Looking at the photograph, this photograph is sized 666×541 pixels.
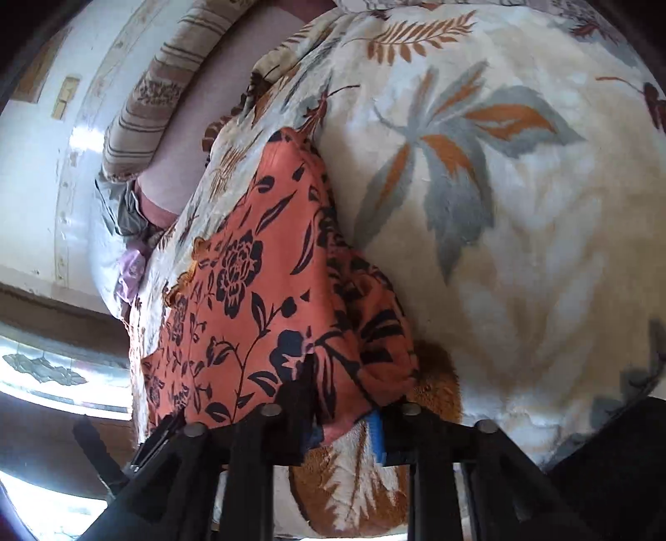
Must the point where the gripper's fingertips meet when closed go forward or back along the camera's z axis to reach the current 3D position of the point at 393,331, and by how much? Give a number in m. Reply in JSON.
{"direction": "back", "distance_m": 0.027}

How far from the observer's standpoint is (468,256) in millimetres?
99

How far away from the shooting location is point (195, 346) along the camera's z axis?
0.767ft

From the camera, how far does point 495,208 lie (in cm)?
9.3

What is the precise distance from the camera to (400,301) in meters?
0.121

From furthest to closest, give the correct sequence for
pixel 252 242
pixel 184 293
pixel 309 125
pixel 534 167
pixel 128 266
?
1. pixel 128 266
2. pixel 184 293
3. pixel 309 125
4. pixel 252 242
5. pixel 534 167

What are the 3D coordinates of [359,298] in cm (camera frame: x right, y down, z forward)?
(0.9, 0.2, 11.4)

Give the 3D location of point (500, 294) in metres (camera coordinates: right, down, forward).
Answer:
(0.065, 0.000, 0.088)

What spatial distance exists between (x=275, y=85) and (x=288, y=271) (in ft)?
1.567

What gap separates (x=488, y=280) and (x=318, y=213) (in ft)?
0.313

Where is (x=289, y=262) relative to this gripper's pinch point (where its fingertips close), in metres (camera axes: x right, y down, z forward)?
(-0.030, -0.055, 0.020)

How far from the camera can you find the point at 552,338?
0.233 ft

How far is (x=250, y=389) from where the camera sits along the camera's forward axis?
0.487 feet

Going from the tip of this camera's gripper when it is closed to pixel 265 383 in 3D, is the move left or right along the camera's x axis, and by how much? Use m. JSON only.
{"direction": "left", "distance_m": 0.044}

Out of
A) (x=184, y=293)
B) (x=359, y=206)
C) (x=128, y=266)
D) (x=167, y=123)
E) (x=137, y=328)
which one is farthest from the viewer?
(x=137, y=328)

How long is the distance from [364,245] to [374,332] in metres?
0.059

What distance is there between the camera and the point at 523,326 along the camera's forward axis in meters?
0.080

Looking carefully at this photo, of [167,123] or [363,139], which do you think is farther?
[167,123]

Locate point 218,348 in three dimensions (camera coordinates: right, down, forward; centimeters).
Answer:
(-9.7, 4.5, 18.9)

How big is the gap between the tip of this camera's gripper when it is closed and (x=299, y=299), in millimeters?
39

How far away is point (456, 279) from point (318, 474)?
13.6 centimetres

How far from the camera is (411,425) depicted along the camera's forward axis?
71mm

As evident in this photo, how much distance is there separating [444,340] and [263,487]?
88 millimetres

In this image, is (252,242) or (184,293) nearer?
(252,242)

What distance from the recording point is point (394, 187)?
13.7 cm

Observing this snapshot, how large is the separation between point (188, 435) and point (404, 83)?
25.6 centimetres

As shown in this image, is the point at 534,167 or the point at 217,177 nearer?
the point at 534,167
